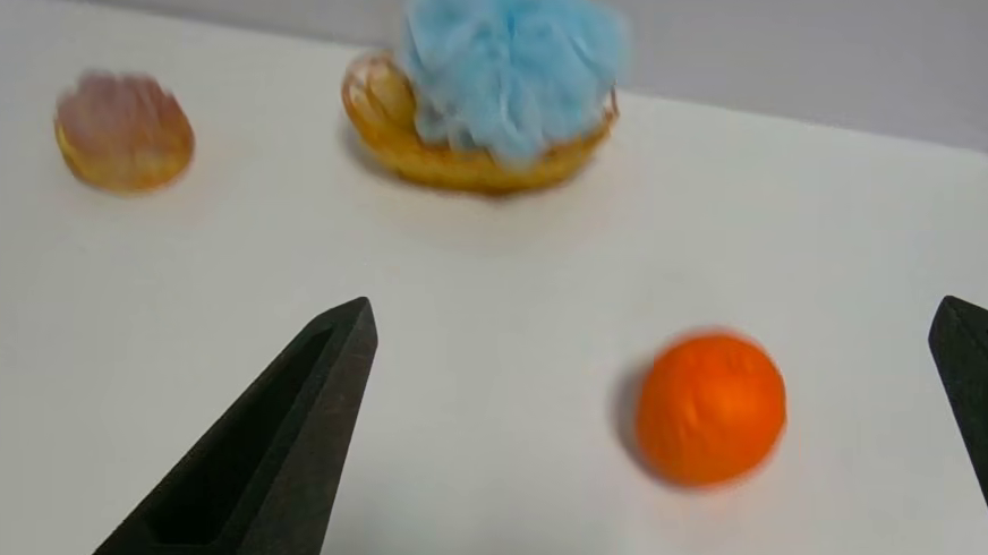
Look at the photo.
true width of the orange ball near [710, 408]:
6.9 cm
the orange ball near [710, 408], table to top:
7.7 cm
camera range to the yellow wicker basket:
46.9 cm
